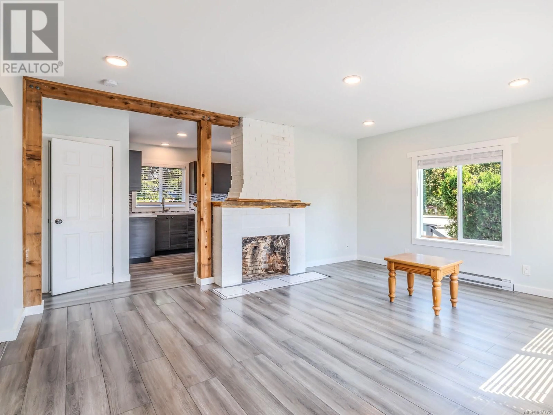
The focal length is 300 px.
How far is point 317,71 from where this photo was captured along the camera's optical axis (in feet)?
9.81

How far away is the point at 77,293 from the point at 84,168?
167 centimetres

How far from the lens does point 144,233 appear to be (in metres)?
6.05

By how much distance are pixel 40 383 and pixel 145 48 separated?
2649mm

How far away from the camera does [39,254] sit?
3.20 m

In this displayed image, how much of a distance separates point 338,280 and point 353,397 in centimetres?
279

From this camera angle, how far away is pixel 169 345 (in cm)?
252

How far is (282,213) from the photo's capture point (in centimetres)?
493

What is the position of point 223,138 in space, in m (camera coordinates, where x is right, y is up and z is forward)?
(-1.14, 1.47, 6.33)

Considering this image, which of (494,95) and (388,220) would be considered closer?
(494,95)

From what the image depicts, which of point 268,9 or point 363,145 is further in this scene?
point 363,145

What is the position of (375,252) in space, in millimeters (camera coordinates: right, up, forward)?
(1986, -890, 5918)

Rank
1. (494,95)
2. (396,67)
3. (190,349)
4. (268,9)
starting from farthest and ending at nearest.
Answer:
1. (494,95)
2. (396,67)
3. (190,349)
4. (268,9)

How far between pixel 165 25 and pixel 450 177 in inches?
185

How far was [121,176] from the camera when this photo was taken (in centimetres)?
444

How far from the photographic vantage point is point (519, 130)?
404 centimetres

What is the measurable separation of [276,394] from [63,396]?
1.33 metres

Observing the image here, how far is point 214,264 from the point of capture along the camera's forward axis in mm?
4504

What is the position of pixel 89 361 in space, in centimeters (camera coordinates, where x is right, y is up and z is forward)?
(-143, -118, 227)

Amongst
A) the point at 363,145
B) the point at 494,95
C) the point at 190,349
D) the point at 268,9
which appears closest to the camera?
the point at 268,9

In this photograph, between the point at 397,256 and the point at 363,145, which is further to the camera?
the point at 363,145

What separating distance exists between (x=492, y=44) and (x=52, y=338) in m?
4.54

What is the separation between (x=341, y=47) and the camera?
8.30 feet
